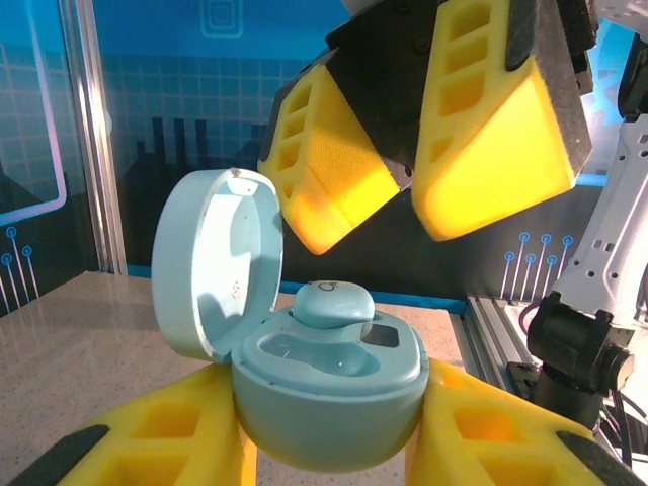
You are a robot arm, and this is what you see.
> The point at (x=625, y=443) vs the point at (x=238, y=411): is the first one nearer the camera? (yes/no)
No.
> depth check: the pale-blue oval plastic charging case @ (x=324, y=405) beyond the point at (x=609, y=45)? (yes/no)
No.
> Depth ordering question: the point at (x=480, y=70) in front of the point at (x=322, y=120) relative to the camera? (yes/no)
Yes.
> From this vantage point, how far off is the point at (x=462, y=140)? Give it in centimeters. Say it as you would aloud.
Eight centimetres.
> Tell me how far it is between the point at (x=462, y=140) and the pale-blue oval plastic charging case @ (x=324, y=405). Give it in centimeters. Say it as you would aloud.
Six centimetres.
